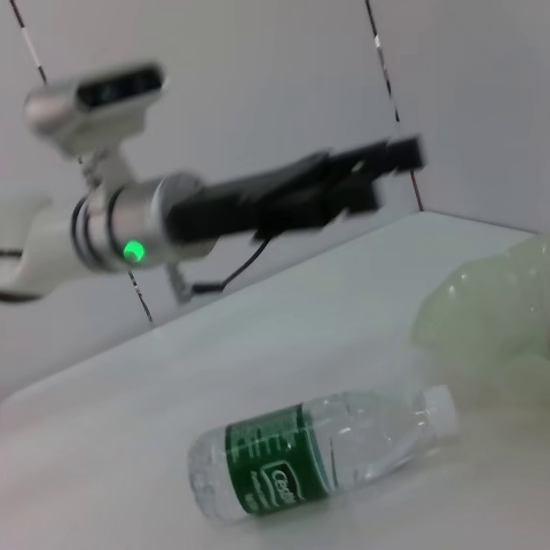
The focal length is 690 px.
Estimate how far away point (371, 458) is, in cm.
44.3
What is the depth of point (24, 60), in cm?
76.0
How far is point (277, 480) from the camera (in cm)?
43.6
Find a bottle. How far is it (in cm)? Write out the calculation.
Position in the image: (283, 458)
Endpoints: (191, 487), (453, 408)
Apparent span = sqrt((453 - 191)^2 + (487 - 408)^2) = 274 px
True span ≈ 17.6 cm
Depth = focal length * true span / apparent span = 690 * 17.6 / 274 = 44.3 cm
